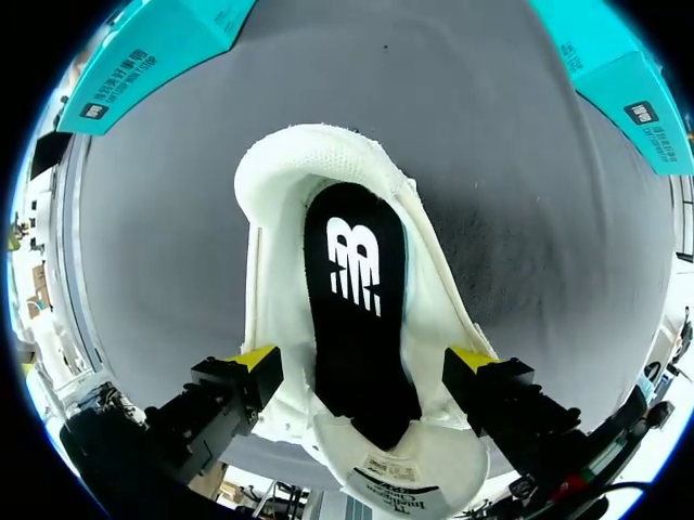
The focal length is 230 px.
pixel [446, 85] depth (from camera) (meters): 0.135
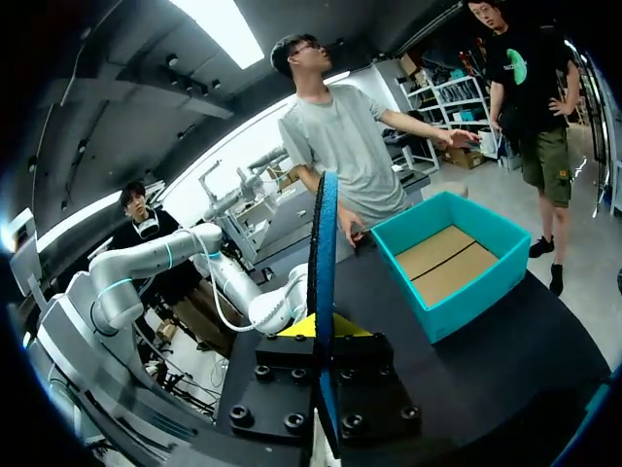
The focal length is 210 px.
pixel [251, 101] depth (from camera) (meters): 3.638
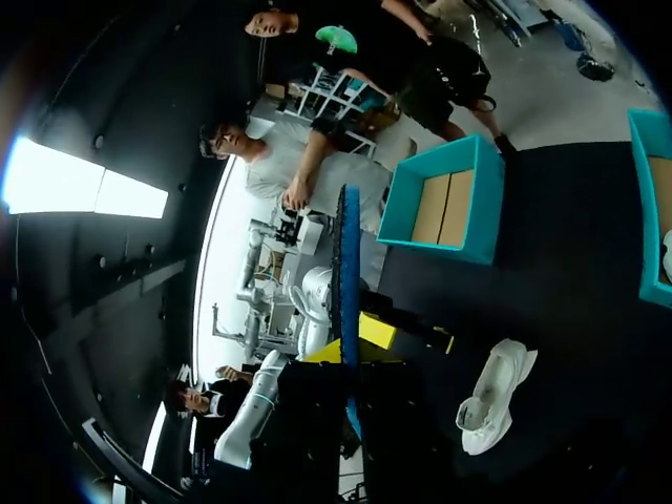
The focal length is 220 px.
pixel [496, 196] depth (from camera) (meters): 0.449
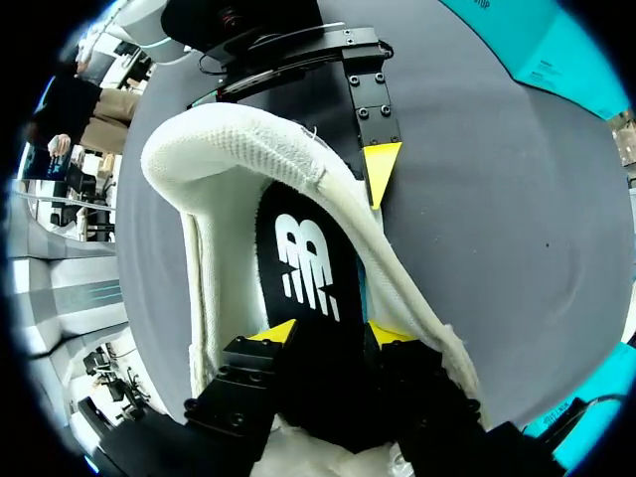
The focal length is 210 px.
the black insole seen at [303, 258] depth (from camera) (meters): 0.107
